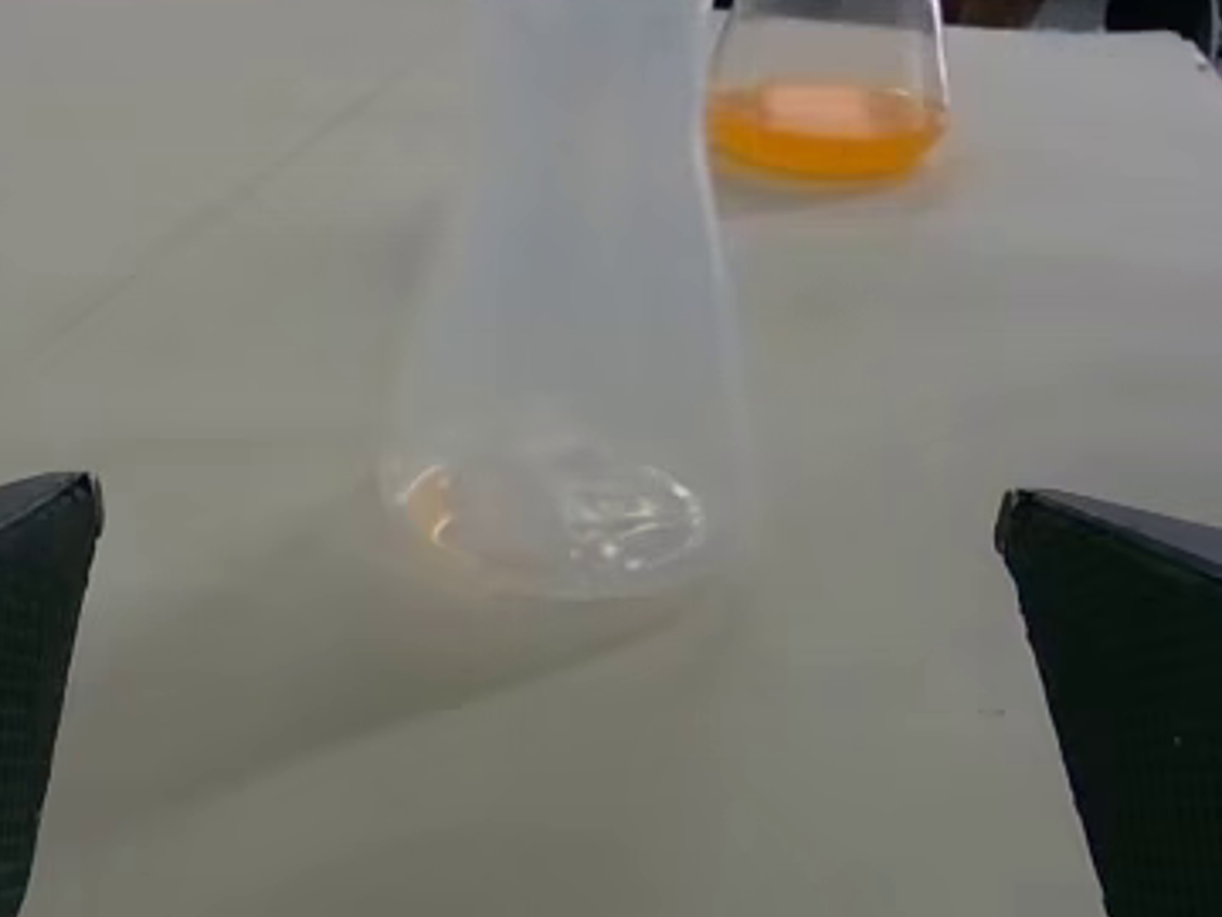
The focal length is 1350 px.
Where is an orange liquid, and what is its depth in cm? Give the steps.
Position in the image: (782, 130)
Edges: (823, 177), (828, 82)
Size in the image = sqrt((828 - 823)**2 + (177 - 82)**2) = 95 px
Physical size ~ 3.3 cm
Depth = focal length * physical size / size in the image = 1350 * 3.3 / 95 = 46.9 cm
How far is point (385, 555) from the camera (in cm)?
28.3
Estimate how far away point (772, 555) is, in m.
0.283
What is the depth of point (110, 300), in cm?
41.4
